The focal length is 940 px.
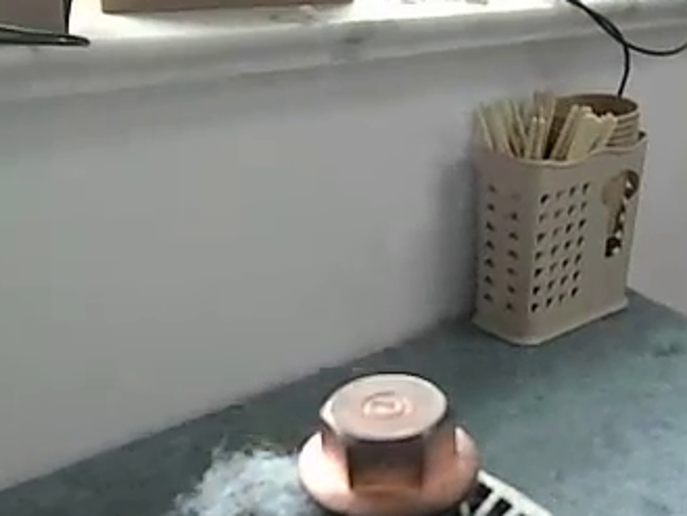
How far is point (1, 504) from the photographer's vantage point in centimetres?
57.3

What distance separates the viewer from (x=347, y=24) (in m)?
0.620

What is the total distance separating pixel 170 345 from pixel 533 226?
288mm

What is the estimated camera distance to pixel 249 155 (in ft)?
2.062

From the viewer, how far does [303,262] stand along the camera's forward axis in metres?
0.683

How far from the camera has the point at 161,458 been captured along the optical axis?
0.616 metres

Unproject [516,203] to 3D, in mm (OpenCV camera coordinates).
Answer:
(134, -42, 728)

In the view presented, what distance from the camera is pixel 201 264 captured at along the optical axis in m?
0.630

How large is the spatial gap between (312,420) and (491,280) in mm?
207

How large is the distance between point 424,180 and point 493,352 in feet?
0.493

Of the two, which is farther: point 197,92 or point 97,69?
point 197,92

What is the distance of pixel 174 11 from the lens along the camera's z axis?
2.007 feet

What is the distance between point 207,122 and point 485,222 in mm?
259

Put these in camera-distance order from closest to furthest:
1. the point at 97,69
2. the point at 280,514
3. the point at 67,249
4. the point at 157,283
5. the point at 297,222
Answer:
the point at 280,514, the point at 97,69, the point at 67,249, the point at 157,283, the point at 297,222

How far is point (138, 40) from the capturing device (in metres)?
0.536

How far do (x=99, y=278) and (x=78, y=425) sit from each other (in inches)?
3.84

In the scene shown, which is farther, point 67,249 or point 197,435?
point 197,435

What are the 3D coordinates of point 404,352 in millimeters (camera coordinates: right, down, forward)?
(49, 76, 758)

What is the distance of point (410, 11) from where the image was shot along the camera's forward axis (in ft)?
2.180

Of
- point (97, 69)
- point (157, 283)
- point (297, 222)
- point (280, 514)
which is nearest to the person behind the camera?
point (280, 514)

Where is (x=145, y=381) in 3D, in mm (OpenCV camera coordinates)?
(-130, 81, 629)

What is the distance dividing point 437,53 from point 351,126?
8.8 cm
